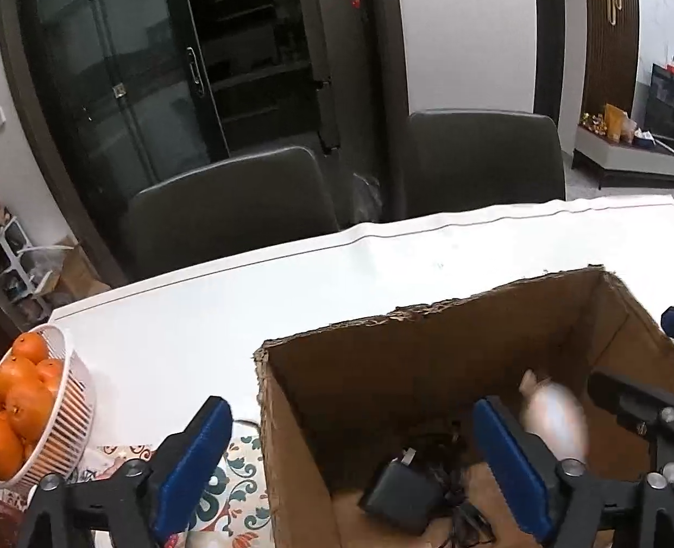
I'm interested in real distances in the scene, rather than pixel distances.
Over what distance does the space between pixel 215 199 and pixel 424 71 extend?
963mm

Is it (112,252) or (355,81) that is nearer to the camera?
(355,81)

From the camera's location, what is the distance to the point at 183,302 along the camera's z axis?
440 mm

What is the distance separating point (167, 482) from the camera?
6.2 centimetres

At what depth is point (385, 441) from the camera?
24.8cm

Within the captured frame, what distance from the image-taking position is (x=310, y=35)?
3.650 ft

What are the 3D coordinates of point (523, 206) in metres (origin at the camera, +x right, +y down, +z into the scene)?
(0.307, -0.120, 0.487)

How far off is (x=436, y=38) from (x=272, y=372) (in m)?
1.27

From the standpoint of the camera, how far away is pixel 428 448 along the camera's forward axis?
0.737 ft

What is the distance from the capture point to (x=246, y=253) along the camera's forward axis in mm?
498

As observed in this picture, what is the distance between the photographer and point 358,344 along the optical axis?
178 mm

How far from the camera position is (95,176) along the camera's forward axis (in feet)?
3.89

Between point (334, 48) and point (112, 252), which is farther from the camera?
point (112, 252)

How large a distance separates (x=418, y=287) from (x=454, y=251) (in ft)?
0.28

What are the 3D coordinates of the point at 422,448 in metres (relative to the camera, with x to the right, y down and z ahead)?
(0.066, 0.135, 0.227)

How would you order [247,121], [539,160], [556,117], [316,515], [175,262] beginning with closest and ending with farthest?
[316,515]
[175,262]
[539,160]
[556,117]
[247,121]

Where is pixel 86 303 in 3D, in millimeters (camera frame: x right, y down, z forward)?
(-463, 39, 489)

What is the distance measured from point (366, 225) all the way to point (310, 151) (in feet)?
0.49

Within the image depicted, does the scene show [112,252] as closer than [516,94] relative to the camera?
No

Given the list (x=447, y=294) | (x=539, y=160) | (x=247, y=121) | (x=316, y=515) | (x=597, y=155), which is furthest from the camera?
(x=247, y=121)

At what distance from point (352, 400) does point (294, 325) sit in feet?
0.57

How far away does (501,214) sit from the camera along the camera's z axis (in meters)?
0.48

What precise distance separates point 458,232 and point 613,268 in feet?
0.82
